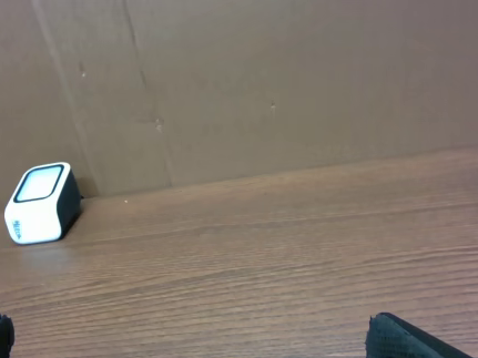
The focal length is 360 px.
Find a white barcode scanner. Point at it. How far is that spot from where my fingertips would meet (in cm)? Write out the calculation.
Where the fingertips would meet: at (195, 330), depth ~ 9.5 cm
White barcode scanner: at (42, 210), depth ~ 54.3 cm
Ahead = object depth - fingertip depth = 54.3 - 9.5 = 44.8 cm
Right of the fingertips ~ -23.2 cm
Down from the fingertips ~ -1.7 cm
Total distance = sqrt(ahead**2 + right**2 + down**2) = sqrt(44.8**2 + (-23.2)**2 + (-1.7)**2) = 50.5 cm
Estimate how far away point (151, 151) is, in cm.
63.8
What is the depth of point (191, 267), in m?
0.427
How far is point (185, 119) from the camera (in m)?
0.603
